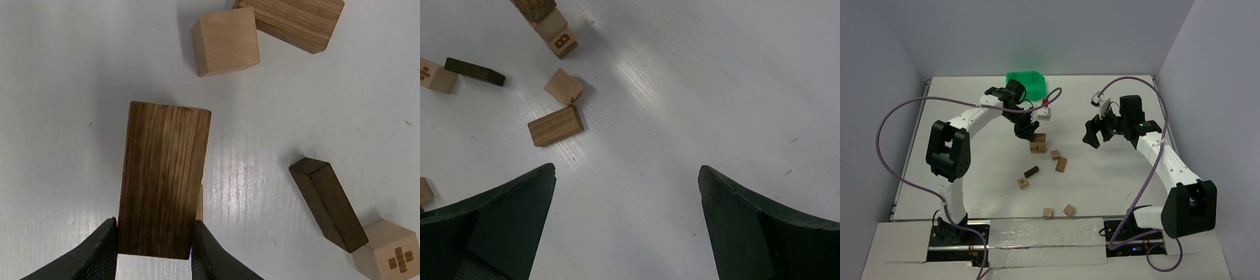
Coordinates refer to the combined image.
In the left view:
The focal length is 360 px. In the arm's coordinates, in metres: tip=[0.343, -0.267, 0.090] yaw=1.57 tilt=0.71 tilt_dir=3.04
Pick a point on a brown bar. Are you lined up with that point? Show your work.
Brown bar: pixel (163, 177)
Where the gripper would land, going straight down: (154, 227)
Error right in the image ~ 0.003 m
Error up in the image ~ 0.023 m
Image right, in the arm's axes = (cos(yaw), sin(yaw)) = (cos(1.57), sin(1.57)) = (0.001, 1.000)
Image up, in the arm's axes = (-sin(yaw), cos(yaw)) = (-1.000, 0.001)
Move = error right * image right + error up * image up = 0.003 * (0.001, 1.000) + 0.023 * (-1.000, 0.001) = (-0.023, 0.003) m
New position = tip + move = (0.343, -0.267) + (-0.023, 0.003) = (0.320, -0.264) m
Distance to move = sqrt((-0.023)**2 + 0.003**2) = 0.023 m
Lined up (within 0.02 m)? 0.023 >= 0.02, so no
